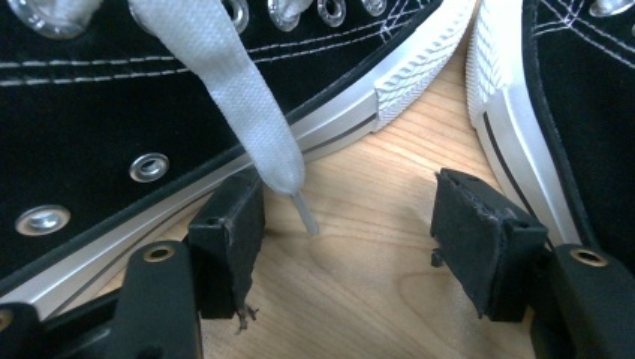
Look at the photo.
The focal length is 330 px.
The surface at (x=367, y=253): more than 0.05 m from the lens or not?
yep
